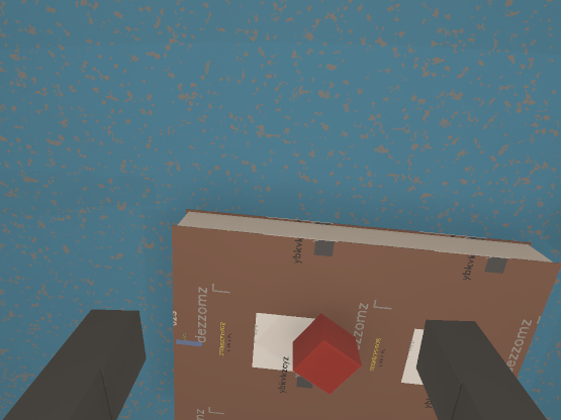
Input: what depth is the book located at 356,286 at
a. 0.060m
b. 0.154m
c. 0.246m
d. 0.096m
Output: c. 0.246m
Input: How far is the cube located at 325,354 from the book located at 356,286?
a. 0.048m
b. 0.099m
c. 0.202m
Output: a. 0.048m
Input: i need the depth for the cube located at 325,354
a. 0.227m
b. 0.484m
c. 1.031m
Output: a. 0.227m
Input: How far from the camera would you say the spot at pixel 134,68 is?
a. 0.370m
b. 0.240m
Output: b. 0.240m
